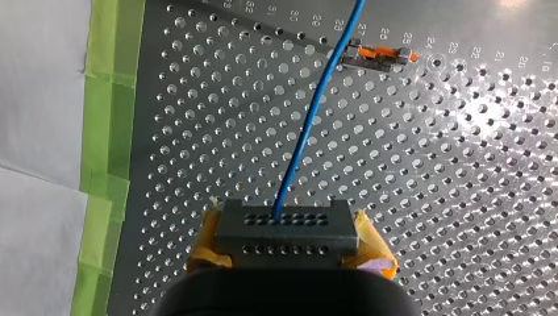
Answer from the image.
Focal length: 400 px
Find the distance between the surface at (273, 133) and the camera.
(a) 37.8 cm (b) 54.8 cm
(a) 37.8 cm
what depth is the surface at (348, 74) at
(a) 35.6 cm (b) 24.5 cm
(a) 35.6 cm
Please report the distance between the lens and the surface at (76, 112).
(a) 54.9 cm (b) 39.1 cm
(b) 39.1 cm
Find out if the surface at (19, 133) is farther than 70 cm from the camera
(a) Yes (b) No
(b) No
